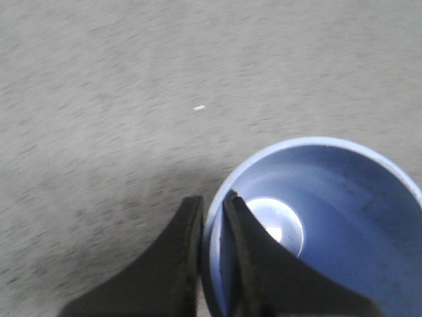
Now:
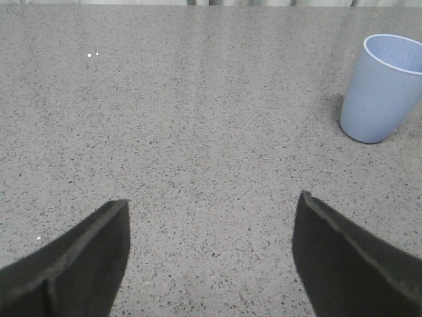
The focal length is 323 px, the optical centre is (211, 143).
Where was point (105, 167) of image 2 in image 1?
out of view
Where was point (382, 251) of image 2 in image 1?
on the gripper
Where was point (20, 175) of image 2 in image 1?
out of view
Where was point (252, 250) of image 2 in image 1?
out of view
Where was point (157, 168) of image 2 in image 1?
out of view
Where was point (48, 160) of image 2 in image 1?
out of view
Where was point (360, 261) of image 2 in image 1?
on the gripper
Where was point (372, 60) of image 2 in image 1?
out of view
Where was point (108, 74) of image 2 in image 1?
out of view
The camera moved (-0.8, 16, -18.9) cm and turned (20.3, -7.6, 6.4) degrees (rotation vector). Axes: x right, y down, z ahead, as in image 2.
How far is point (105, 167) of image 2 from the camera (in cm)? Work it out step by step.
Match in image 1: out of view, so can't triangulate
Estimated depth ≈ 32.5 cm
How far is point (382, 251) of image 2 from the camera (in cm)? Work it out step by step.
Match in image 1: it moves with the camera, so can't triangulate
Estimated depth ≈ 7.6 cm
